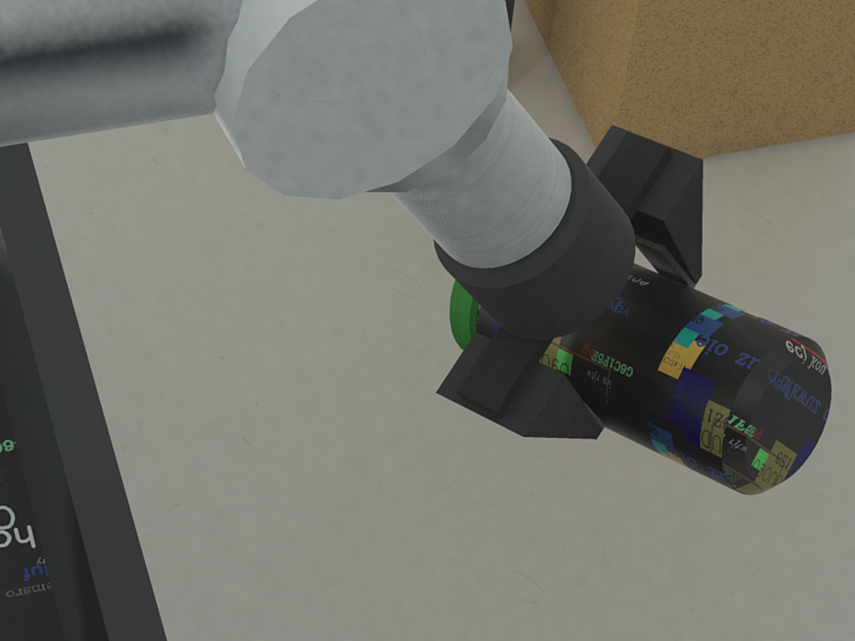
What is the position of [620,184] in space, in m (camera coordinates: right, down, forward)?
(0.071, -0.050, 0.917)

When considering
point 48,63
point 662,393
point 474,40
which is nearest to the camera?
point 48,63

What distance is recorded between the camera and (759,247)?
2363 mm

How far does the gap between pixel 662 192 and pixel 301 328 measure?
1.355 metres

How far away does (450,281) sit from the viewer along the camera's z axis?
2304 mm

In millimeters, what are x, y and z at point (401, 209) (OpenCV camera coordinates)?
(-25, -105, 2361)

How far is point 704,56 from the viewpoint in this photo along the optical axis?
7.632 feet

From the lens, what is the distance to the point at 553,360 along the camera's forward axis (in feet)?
3.120

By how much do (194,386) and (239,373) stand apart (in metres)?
0.042

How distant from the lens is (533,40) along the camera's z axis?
2534mm

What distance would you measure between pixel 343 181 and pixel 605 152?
0.194m

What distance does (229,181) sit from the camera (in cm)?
236.9

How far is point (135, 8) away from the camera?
702mm

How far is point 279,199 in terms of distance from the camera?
92.86 inches

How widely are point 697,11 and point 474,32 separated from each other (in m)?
1.565

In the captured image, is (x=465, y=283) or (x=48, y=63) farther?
(x=465, y=283)

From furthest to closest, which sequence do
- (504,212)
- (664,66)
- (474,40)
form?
(664,66) → (504,212) → (474,40)

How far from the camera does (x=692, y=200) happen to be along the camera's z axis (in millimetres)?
921

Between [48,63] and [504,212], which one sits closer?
[48,63]

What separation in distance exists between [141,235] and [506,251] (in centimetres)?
149.2

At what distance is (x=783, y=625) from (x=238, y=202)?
0.661 metres

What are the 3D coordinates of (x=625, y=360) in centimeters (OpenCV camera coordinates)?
(7.4, 1.5, 92.7)
